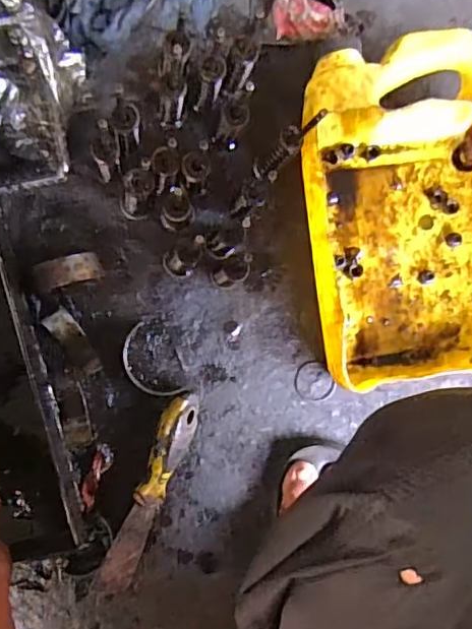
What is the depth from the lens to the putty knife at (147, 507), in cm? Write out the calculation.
Opposite edges: (190, 393), (108, 595)
Real span across the line of sight ≈ 20.3 cm
Span in pixels = √((190 − 108)² + (595 − 393)²) = 218 px
Focal length ≈ 570 px
Distance = focal length × real span ÷ span in pixels = 570 × 20.3 ÷ 218 = 53.1 cm
